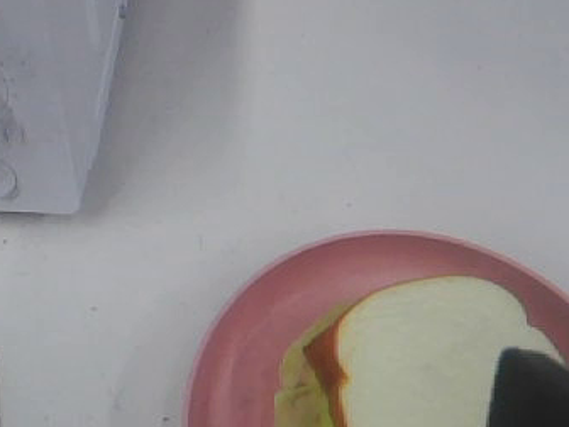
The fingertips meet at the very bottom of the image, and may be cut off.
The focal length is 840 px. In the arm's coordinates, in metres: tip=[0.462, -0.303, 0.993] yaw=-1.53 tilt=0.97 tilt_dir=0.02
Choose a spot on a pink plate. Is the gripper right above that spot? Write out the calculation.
Pink plate: pixel (234, 383)
Where the gripper would land: below the image
Error right in the image ≈ 0.011 m
Error up in the image ≈ 0.112 m
Image right, in the arm's axes = (cos(yaw), sin(yaw)) = (cos(-1.53), sin(-1.53)) = (0.041, -0.999)
Image up, in the arm's axes = (-sin(yaw), cos(yaw)) = (0.999, 0.041)
Move = error right × image right + error up × image up = 0.011 × (0.041, -0.999) + 0.112 × (0.999, 0.041) = (0.112, -0.006) m
Target = tip + move = (0.462, -0.303) + (0.112, -0.006) = (0.574, -0.309) m
Distance to move = √(0.112² + (-0.006)²) = 0.112 m
Lined up (within 0.02 m)? 0.112 ≥ 0.02, so no
